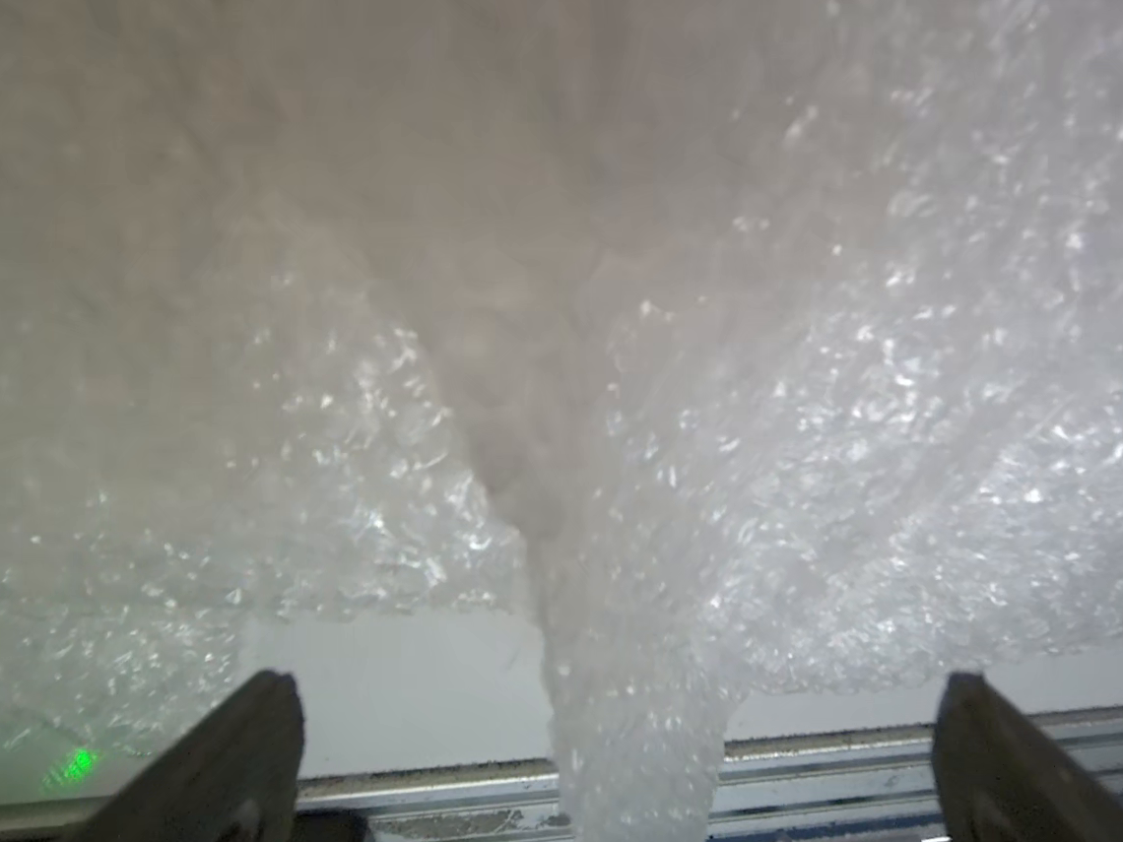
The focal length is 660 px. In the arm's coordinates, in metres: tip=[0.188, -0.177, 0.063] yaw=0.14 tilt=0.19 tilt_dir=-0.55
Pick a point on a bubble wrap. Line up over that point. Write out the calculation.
Bubble wrap: at (874, 180)
Where the gripper would land: (583, 447)
Offset right in the picture ≈ 0.051 m
Offset up in the picture ≈ 0.053 m
Picture right, in the arm's axes = (cos(yaw), sin(yaw)) = (cos(0.14), sin(0.14)) = (0.990, 0.140)
Picture up, in the arm's axes = (-sin(yaw), cos(yaw)) = (-0.140, 0.990)
Move = offset right × picture right + offset up × picture up = 0.051 × (0.990, 0.140) + 0.053 × (-0.140, 0.990) = (0.043, 0.060) m
New position = tip + move = (0.188, -0.177) + (0.043, 0.060) = (0.231, -0.117) m
Length of the move = √(0.043² + 0.060²) = 0.074 m
Lined up before the move (within 0.02 m)? 0.074 ≥ 0.02, so no
